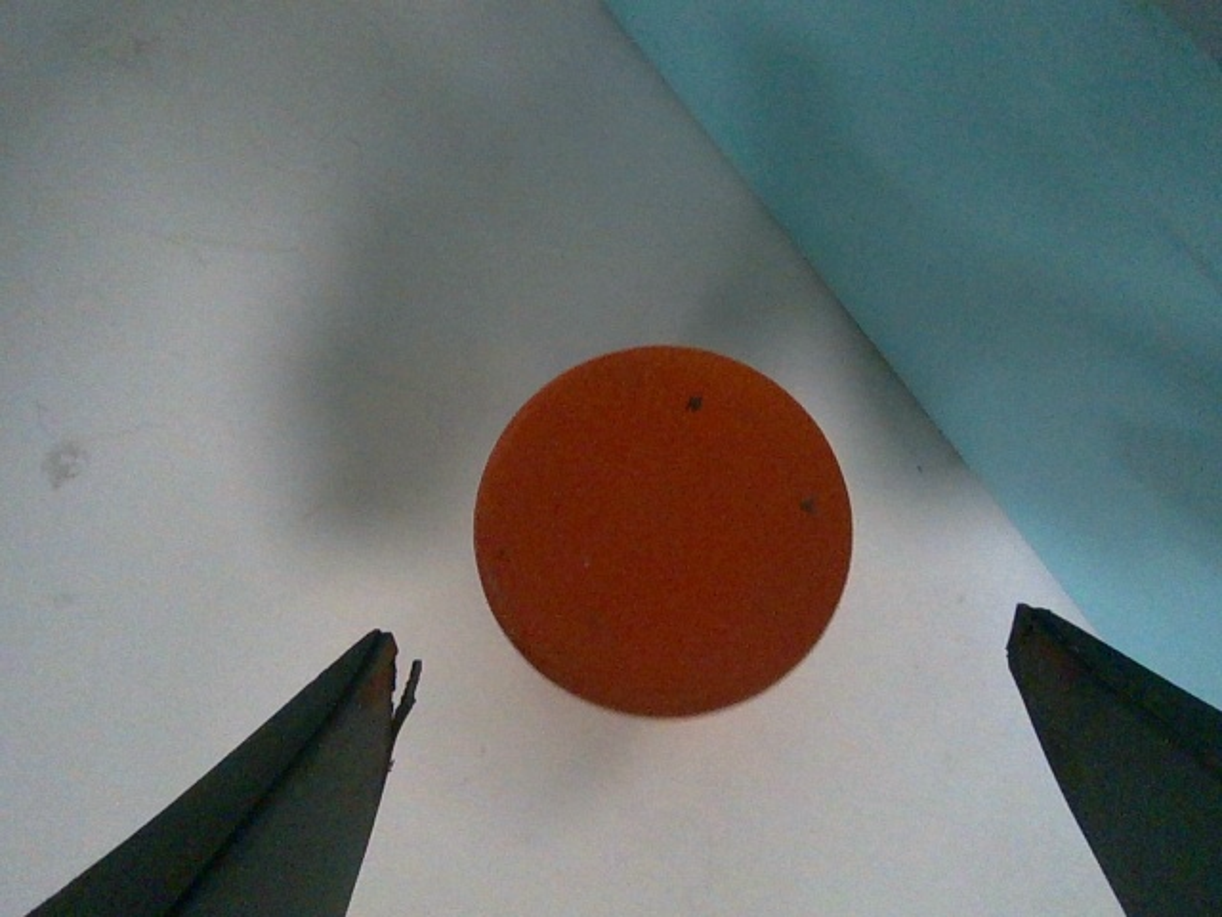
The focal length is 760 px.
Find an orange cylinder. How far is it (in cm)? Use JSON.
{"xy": [665, 528], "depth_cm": 8.5}
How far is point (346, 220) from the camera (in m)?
0.176
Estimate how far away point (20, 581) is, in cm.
16.3
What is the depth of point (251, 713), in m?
0.158
